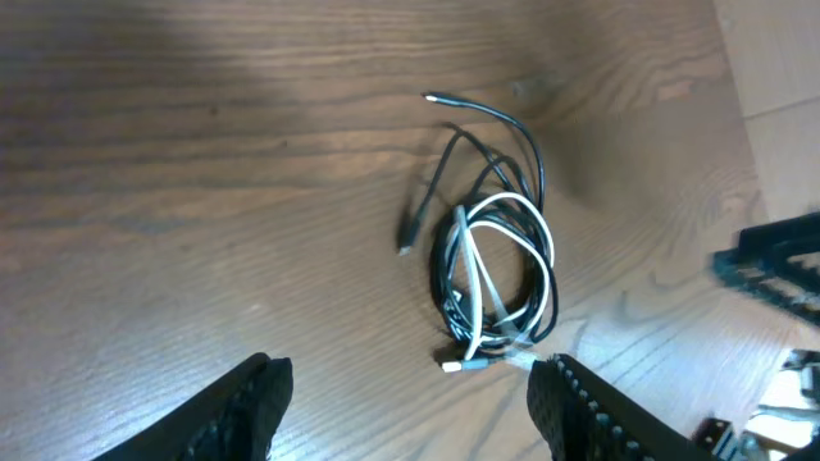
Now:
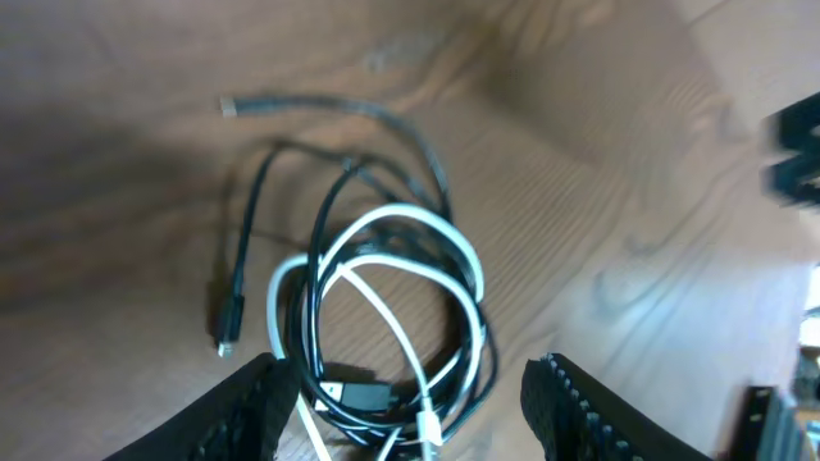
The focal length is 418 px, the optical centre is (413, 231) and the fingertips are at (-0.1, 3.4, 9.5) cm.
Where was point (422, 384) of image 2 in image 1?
[499, 318]
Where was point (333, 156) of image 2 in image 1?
[482, 147]
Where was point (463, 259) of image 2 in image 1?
[545, 240]
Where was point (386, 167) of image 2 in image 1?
[509, 165]
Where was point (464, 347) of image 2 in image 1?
[532, 302]
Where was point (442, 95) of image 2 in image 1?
[554, 125]
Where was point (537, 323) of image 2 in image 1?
[576, 309]
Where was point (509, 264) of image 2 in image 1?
[567, 261]
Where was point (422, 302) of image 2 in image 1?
[512, 264]
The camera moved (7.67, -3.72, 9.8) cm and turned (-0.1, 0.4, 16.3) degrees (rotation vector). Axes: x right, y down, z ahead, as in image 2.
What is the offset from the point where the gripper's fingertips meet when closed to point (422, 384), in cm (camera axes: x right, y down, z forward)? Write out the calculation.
In image 1: (499, 318)
Lens distortion: small
Corrected for the turn = (499, 318) rotated by (0.1, -0.4, -16.3) degrees = (517, 290)
Shift in x = 517 - 422 = 95 px
Pixels from centre = 517 - 413 = 104 px
Depth = (focal length · move right - pixels from centre · move ahead) / shift = (418 · 7.67 - 104 · 9.8) / 95 = (3206.06 - 1019.2) / 95 = 2186.86 / 95 = 23.0 cm
Right of the camera = (x - centre x) · depth / focal length = (422 - 413) · 23.0 / 418 = 0.5 cm
Down from the camera = (y - centre y) · depth / focal length = (384 - 231) · 23.0 / 418 = 8.4 cm
From the fingertips = (right, down, depth) - fingertips = (0.5, 8.4, 23.0) - (-0.1, 3.4, 9.5) = (0.6, 5.0, 13.5) cm
Between the fingers? no
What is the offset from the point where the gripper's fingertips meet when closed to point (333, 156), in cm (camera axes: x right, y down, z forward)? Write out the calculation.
In image 1: (482, 147)
Lens distortion: small
Corrected for the turn = (482, 147) rotated by (0.1, -0.4, -16.3) degrees = (453, 131)
Shift in x = 453 - 333 = 120 px
Pixels from centre = 453 - 413 = 40 px
Depth = (focal length · move right - pixels from centre · move ahead) / shift = (418 · 7.67 - 40 · 9.8) / 120 = (3206.06 - 392) / 120 = 2814.06 / 120 = 23.5 cm
Right of the camera = (x - centre x) · depth / focal length = (333 - 413) · 23.5 / 418 = -4.5 cm
Down from the camera = (y - centre y) · depth / focal length = (156 - 231) · 23.5 / 418 = -4.2 cm
From the fingertips = (right, down, depth) - fingertips = (-4.5, -4.2, 23.5) - (-0.1, 3.4, 9.5) = (-4.4, -7.6, 14.0) cm
Between the fingers? no
